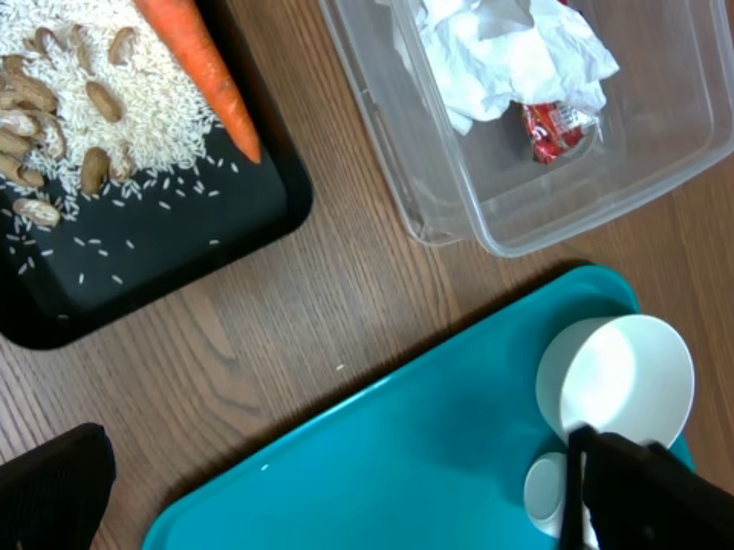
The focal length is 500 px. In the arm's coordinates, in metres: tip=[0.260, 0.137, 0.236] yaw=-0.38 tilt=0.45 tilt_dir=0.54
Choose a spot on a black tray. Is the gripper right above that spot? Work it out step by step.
Black tray: pixel (193, 237)
Spot straight below the gripper: (244, 288)
Gap right in the picture ≈ -0.032 m
Gap up in the picture ≈ 0.034 m
Picture right, in the arm's axes = (cos(yaw), sin(yaw)) = (cos(-0.38), sin(-0.38)) = (0.929, -0.371)
Picture up, in the arm's axes = (-sin(yaw), cos(yaw)) = (0.371, 0.929)
Move = gap right × picture right + gap up × picture up = -0.032 × (0.929, -0.371) + 0.034 × (0.371, 0.929) = (-0.017, 0.043) m
Goal = tip + move = (0.260, 0.137) + (-0.017, 0.043) = (0.243, 0.180) m
Distance to move = √((-0.017)² + 0.043²) = 0.046 m
Lined up (within 0.02 m)? 0.046 ≥ 0.02, so no
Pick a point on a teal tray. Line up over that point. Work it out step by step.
Teal tray: pixel (395, 475)
Spot straight below the gripper: (244, 288)
Gap right in the picture ≈ 0.109 m
Gap up in the picture ≈ -0.145 m
Picture right, in the arm's axes = (cos(yaw), sin(yaw)) = (cos(-0.38), sin(-0.38)) = (0.929, -0.371)
Picture up, in the arm's axes = (-sin(yaw), cos(yaw)) = (0.371, 0.929)
Move = gap right × picture right + gap up × picture up = 0.109 × (0.929, -0.371) + (-0.145) × (0.371, 0.929) = (0.047, -0.175) m
Goal = tip + move = (0.260, 0.137) + (0.047, -0.175) = (0.307, -0.038) m
Distance to move = √(0.047² + (-0.175)²) = 0.181 m
Lined up already (within 0.02 m)? 0.181 ≥ 0.02, so no
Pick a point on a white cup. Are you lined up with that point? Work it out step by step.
White cup: pixel (615, 379)
Spot straight below the gripper: (244, 288)
Gap right in the picture ≈ 0.296 m
Gap up in the picture ≈ -0.081 m
Picture right, in the arm's axes = (cos(yaw), sin(yaw)) = (cos(-0.38), sin(-0.38)) = (0.929, -0.371)
Picture up, in the arm's axes = (-sin(yaw), cos(yaw)) = (0.371, 0.929)
Move = gap right × picture right + gap up × picture up = 0.296 × (0.929, -0.371) + (-0.081) × (0.371, 0.929) = (0.245, -0.185) m
Goal = tip + move = (0.260, 0.137) + (0.245, -0.185) = (0.505, -0.048) m
Distance to move = √(0.245² + (-0.185)²) = 0.307 m
Lined up (within 0.02 m)? 0.307 ≥ 0.02, so no
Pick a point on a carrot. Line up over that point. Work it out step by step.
Carrot: pixel (193, 45)
Spot straight below the gripper: (244, 288)
Gap right in the picture ≈ -0.030 m
Gap up in the picture ≈ 0.143 m
Picture right, in the arm's axes = (cos(yaw), sin(yaw)) = (cos(-0.38), sin(-0.38)) = (0.929, -0.371)
Picture up, in the arm's axes = (-sin(yaw), cos(yaw)) = (0.371, 0.929)
Move = gap right × picture right + gap up × picture up = -0.030 × (0.929, -0.371) + 0.143 × (0.371, 0.929) = (0.025, 0.144) m
Goal = tip + move = (0.260, 0.137) + (0.025, 0.144) = (0.285, 0.281) m
Distance to move = √(0.025² + 0.144²) = 0.146 m
Lined up already (within 0.02 m)? 0.146 ≥ 0.02, so no
